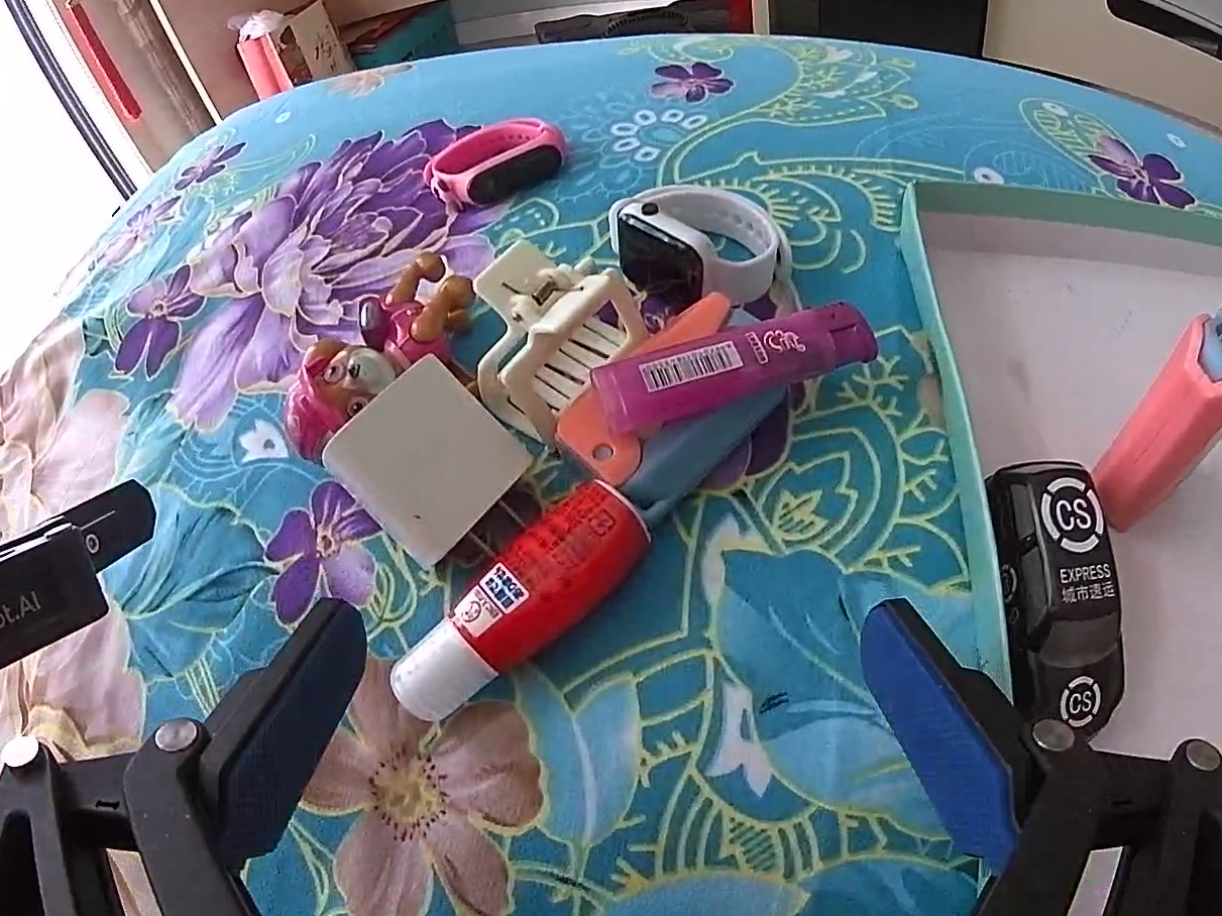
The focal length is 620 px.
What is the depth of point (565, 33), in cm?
106.7
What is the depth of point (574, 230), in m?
0.235
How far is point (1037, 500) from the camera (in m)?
0.117
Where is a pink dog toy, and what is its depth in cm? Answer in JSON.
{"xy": [369, 363], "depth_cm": 17.3}
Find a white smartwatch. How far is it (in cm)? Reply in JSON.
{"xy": [697, 242], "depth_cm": 18.4}
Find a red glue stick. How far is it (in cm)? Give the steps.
Location: (533, 584)
Edges: (486, 570), (552, 643)
Size in pixels = sqrt((552 - 486)**2 + (643 - 570)**2) = 98 px
True size ~ 2.4 cm
Depth = focal length * true size / size in pixels = 620 * 2.4 / 98 = 15.2 cm
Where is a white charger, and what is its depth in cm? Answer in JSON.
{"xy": [427, 456], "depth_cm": 15.2}
